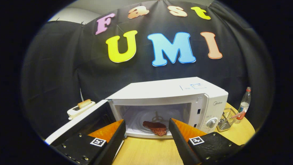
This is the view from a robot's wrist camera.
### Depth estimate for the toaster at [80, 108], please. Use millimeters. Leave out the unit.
365

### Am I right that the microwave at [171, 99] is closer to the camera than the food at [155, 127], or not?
yes

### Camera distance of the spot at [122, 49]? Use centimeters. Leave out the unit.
66.9

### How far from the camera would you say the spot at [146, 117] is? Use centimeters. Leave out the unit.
42.0

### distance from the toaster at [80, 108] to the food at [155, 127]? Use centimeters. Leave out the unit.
42.1

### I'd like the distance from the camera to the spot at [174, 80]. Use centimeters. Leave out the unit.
40.5

